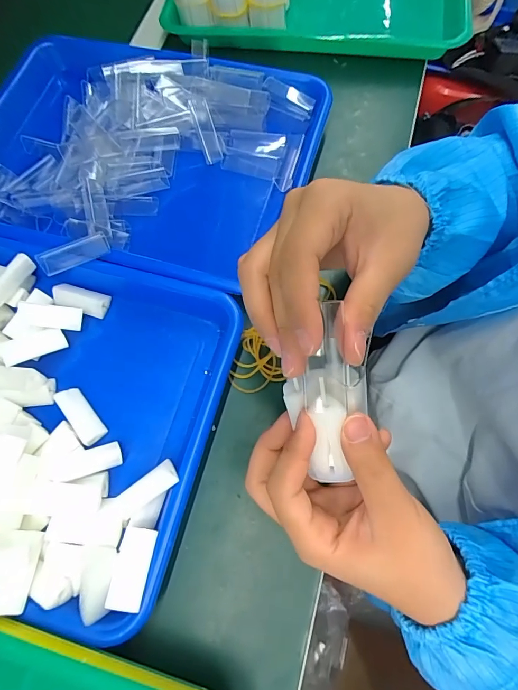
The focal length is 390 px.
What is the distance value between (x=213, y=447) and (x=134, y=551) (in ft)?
0.279

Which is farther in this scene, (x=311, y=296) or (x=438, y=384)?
(x=438, y=384)

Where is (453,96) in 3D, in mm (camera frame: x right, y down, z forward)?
(437, -560, 879)

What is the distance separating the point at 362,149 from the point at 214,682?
45.7 centimetres

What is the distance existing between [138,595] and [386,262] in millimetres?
243

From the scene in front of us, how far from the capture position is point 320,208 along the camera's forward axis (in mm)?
180

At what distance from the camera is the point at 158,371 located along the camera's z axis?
0.324 m

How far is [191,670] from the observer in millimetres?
249

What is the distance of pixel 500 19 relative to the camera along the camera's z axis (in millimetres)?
893

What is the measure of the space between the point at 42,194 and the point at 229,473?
1.002 feet

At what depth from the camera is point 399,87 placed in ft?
1.379

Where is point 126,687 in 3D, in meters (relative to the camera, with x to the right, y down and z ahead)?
(-0.073, 0.189, 0.216)

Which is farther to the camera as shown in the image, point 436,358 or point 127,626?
point 436,358

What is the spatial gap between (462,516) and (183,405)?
0.783 feet

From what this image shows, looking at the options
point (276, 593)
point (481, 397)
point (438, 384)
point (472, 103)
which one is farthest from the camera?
point (472, 103)

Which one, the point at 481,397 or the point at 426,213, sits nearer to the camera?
the point at 426,213

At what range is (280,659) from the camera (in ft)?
0.834

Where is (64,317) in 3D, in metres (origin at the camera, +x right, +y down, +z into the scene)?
(-0.159, -0.022, 0.319)

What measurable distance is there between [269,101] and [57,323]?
0.288 meters

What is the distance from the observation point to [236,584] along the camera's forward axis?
0.875 ft

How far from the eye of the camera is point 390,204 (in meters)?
0.198

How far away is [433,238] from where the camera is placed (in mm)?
227

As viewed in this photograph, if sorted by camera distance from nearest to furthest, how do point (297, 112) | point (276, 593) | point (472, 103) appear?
1. point (276, 593)
2. point (297, 112)
3. point (472, 103)
